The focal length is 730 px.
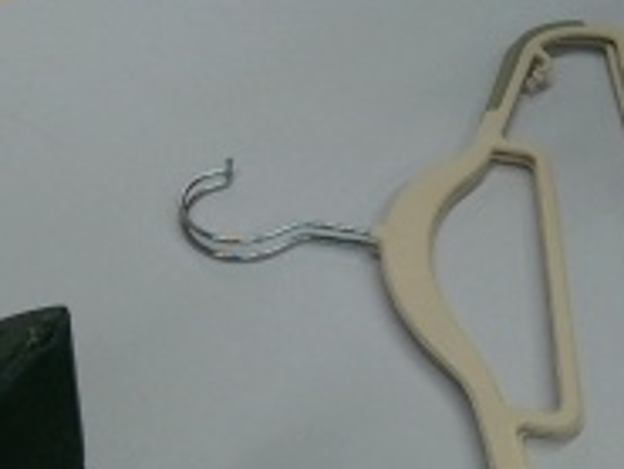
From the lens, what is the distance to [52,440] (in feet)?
0.273

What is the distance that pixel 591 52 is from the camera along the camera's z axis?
431mm

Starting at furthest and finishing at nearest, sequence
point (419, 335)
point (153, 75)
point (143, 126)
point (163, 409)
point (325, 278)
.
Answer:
point (153, 75) > point (143, 126) > point (325, 278) > point (419, 335) > point (163, 409)

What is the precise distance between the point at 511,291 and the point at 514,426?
0.212 feet

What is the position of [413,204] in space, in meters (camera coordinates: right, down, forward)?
(0.042, -0.012, 0.309)

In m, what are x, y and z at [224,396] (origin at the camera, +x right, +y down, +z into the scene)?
(-0.029, 0.053, 0.235)

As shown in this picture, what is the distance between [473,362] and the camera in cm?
25.0

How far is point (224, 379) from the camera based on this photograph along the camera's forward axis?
24.0cm

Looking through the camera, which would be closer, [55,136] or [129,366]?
[129,366]

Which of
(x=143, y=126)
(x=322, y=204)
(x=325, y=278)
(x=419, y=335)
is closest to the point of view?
(x=419, y=335)

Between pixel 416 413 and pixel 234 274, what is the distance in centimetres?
8.6

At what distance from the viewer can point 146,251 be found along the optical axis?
0.282m

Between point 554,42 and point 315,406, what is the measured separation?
11.27 inches

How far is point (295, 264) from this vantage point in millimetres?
282

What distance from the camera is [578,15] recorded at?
0.464 meters

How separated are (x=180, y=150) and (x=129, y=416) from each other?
0.141 metres

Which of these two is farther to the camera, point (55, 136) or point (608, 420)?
point (55, 136)

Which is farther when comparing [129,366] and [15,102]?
[15,102]

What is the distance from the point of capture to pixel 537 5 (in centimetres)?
47.0

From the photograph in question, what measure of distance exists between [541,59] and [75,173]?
0.254 meters

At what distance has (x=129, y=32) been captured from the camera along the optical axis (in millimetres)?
403

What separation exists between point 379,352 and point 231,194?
0.100 meters

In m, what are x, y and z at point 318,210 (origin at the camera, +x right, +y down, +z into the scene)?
(0.003, -0.009, 0.307)
